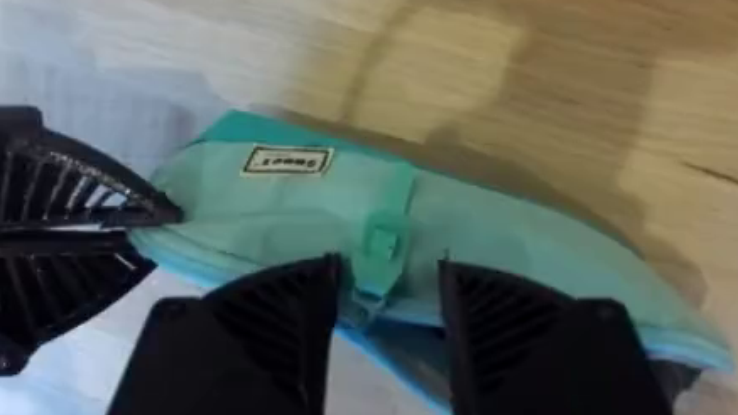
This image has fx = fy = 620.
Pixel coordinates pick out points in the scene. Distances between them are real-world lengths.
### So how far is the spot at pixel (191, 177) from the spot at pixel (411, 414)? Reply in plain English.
My estimate is 6.6 inches.

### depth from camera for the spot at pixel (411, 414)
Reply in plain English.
The depth is 12.6 inches.

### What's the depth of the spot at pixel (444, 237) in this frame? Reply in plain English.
Its depth is about 8.7 inches.

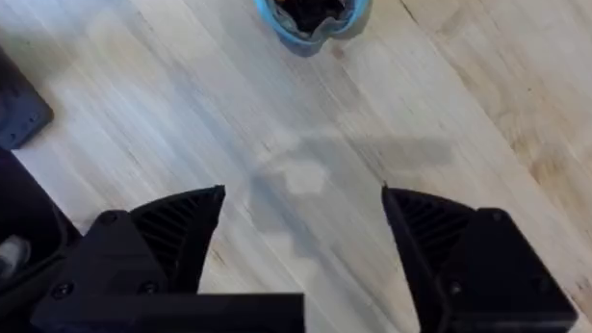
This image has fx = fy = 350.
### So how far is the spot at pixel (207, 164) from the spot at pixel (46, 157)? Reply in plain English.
My estimate is 7.5 inches.

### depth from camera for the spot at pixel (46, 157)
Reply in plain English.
The depth is 16.3 inches.

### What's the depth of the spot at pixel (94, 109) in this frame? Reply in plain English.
Its depth is about 15.9 inches.

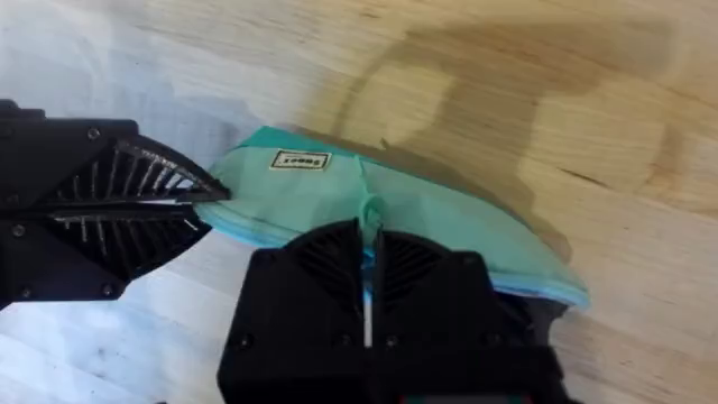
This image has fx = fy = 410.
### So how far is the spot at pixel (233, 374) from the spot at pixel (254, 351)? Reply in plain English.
My estimate is 0.3 inches.

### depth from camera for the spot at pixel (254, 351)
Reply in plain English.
The depth is 4.2 inches.

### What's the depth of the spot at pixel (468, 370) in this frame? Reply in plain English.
Its depth is about 3.9 inches.

